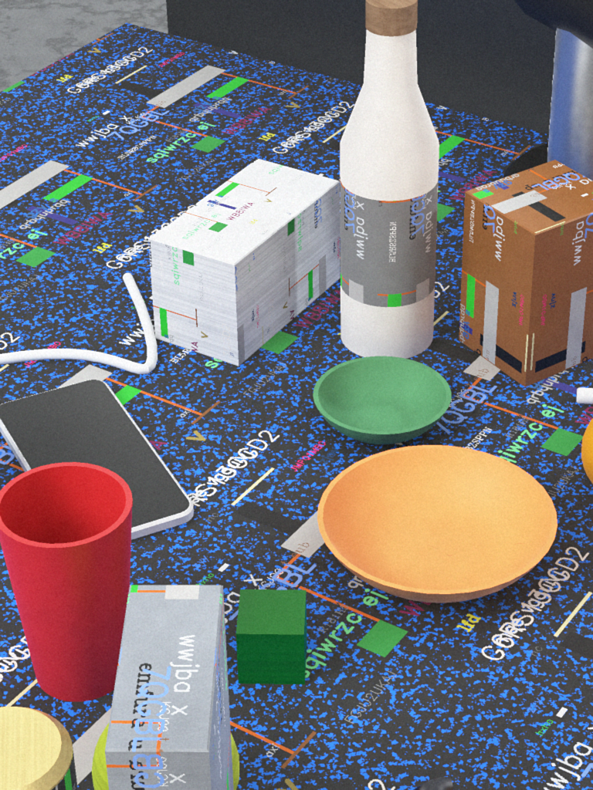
gripper aperture needed for the cube located at x=272, y=636?
Answer: 35 mm.
I need to know which of the cube located at x=272, y=636 and the bottle located at x=388, y=196 is farther from the camera.
Answer: The bottle.
What's the camera's distance to the bowl located at x=437, y=522?
Answer: 1011 mm.
Based on this photo, what's the distance between the bowl located at x=437, y=522 and the cube located at x=272, y=636?
Answer: 155 mm.
